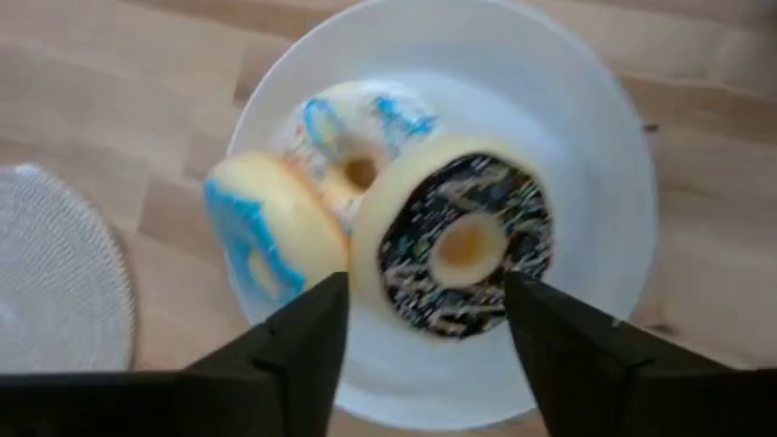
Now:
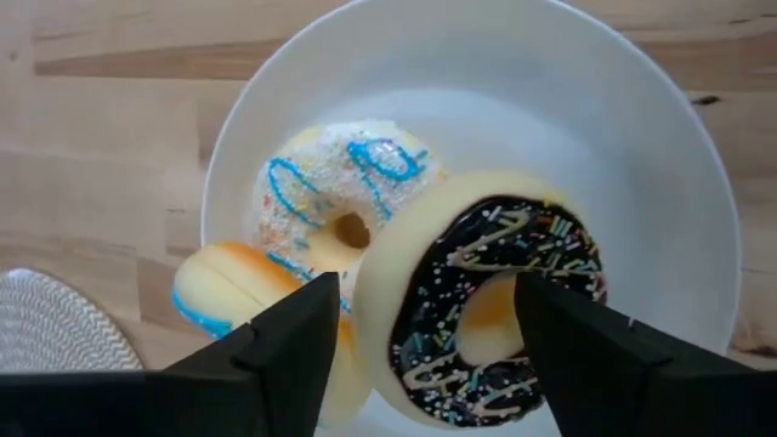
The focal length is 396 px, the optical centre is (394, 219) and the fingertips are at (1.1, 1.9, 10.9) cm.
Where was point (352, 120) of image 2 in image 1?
[381, 81]
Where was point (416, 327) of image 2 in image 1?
[407, 231]
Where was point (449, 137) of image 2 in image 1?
[453, 115]
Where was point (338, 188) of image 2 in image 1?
[361, 131]
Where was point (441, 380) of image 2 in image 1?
[412, 283]
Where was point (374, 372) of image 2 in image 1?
[363, 263]
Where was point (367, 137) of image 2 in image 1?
[393, 95]
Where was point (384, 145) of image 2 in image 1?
[406, 103]
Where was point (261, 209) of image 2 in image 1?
[292, 136]
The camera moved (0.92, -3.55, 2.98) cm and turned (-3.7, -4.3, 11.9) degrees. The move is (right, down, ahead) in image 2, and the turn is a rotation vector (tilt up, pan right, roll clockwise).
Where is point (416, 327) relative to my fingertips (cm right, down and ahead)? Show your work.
Same point in image 1: (407, 231)
Lens distortion: small
With the camera's turn undone = (407, 231) rotated by (3.7, 4.3, -11.9) degrees = (436, 200)
Parallax in y = 200 - 327 = -127 px
Pixels from centre = 200 - 219 = -19 px
Depth = (focal length * move down - pixels from centre * move ahead) / parallax = (396 * (-3.55) - (-19) * 2.98) / (-127) = (-1405.8 - (-56.62)) / (-127) = -1349.18 / (-127) = 10.6 cm
Right of the camera = (x - centre x) * depth / focal length = (416 - 394) * 10.6 / 396 = 0.6 cm
Down from the camera = (y - centre y) * depth / focal length = (327 - 219) * 10.6 / 396 = 2.9 cm
From the fingertips = (right, down, depth) - fingertips = (0.6, 2.9, 10.6) - (1.1, 1.9, 10.9) = (-0.5, 1.0, -0.3) cm
Between the fingers? yes
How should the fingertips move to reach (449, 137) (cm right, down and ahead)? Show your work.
Same point in image 1: (453, 115)
Lens distortion: small
With the camera's turn undone = (453, 115) rotated by (3.7, 4.3, -11.9) degrees = (459, 72)
Parallax in y = 72 - 137 = -65 px
Pixels from centre = 72 - 219 = -147 px
Depth = (focal length * move down - pixels from centre * move ahead) / parallax = (396 * (-3.55) - (-147) * 2.98) / (-65) = (-1405.8 - (-438.06)) / (-65) = -967.74 / (-65) = 14.9 cm
Right of the camera = (x - centre x) * depth / focal length = (449 - 394) * 14.9 / 396 = 2.1 cm
Down from the camera = (y - centre y) * depth / focal length = (137 - 219) * 14.9 / 396 = -3.1 cm
From the fingertips = (right, down, depth) - fingertips = (2.1, -3.1, 14.9) - (1.1, 1.9, 10.9) = (1.0, -5.0, 4.0) cm
Between the fingers? no
